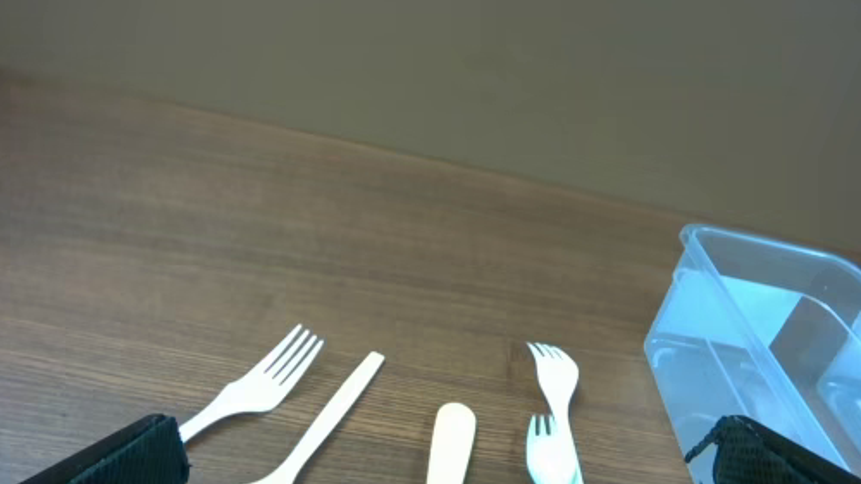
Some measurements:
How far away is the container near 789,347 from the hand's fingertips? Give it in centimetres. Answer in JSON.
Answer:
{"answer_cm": 40.9}
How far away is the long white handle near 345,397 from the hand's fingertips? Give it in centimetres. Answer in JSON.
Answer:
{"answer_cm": 23.1}
